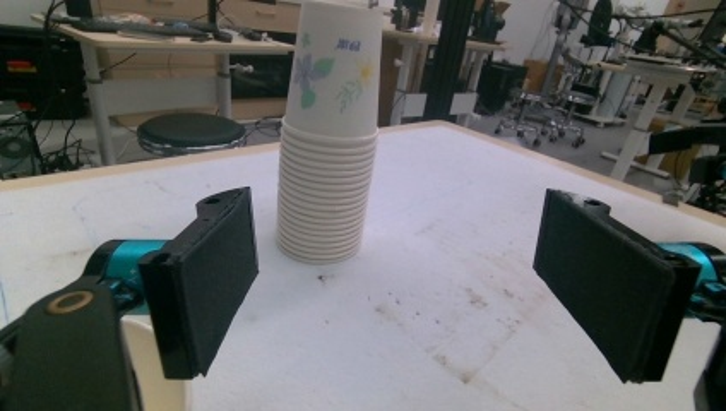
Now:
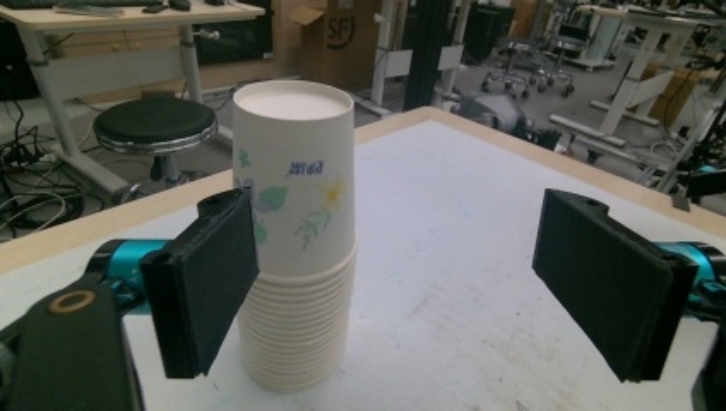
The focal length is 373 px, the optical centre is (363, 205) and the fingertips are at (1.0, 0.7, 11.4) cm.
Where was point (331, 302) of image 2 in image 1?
[358, 171]
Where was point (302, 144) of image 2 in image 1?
[347, 25]
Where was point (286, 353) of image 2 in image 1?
[312, 217]
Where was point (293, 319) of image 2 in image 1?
[325, 179]
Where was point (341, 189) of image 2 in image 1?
[370, 71]
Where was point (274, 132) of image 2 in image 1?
[330, 17]
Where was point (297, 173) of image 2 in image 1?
[342, 48]
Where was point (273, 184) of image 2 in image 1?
[324, 55]
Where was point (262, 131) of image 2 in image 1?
[322, 17]
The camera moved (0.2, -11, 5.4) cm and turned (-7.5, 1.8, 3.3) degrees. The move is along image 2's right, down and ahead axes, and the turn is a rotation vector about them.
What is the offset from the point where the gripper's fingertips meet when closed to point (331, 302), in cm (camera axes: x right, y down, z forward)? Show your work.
Match in image 1: (358, 171)
Lens distortion: small
Corrected for the turn = (358, 171) rotated by (7.5, -1.8, -3.3) degrees = (343, 122)
Shift in y = 122 - 302 = -180 px
Pixels from centre = 122 - 205 = -83 px
Depth = (focal length * move down - pixels from centre * move ahead) / shift = (373 * (-11) - (-83) * 5.4) / (-180) = (-4103 - (-448.2)) / (-180) = -3654.8 / (-180) = 20.3 cm
Right of the camera = (x - centre x) * depth / focal length = (331 - 363) * 20.3 / 373 = -1.7 cm
Down from the camera = (y - centre y) * depth / focal length = (302 - 205) * 20.3 / 373 = 5.3 cm
From the fingertips = (right, down, depth) - fingertips = (-1.7, 5.3, 20.3) - (1.0, 0.7, 11.4) = (-2.7, 4.6, 8.9) cm
Between the fingers? no
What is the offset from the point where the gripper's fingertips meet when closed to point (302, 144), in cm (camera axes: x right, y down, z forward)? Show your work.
Match in image 1: (347, 25)
Lens distortion: small
Corrected for the turn = (347, 25) rotated by (7.5, -1.8, -3.3) degrees = (321, -38)
Shift in y = -38 - 144 = -182 px
Pixels from centre = -38 - 205 = -243 px
Depth = (focal length * move down - pixels from centre * move ahead) / shift = (373 * (-11) - (-243) * 5.4) / (-182) = (-4103 - (-1312.2)) / (-182) = -2790.8 / (-182) = 15.3 cm
Right of the camera = (x - centre x) * depth / focal length = (302 - 363) * 15.3 / 373 = -2.5 cm
Down from the camera = (y - centre y) * depth / focal length = (144 - 205) * 15.3 / 373 = -2.5 cm
From the fingertips = (right, down, depth) - fingertips = (-2.5, -2.5, 15.3) - (1.0, 0.7, 11.4) = (-3.5, -3.2, 3.9) cm
Between the fingers? no
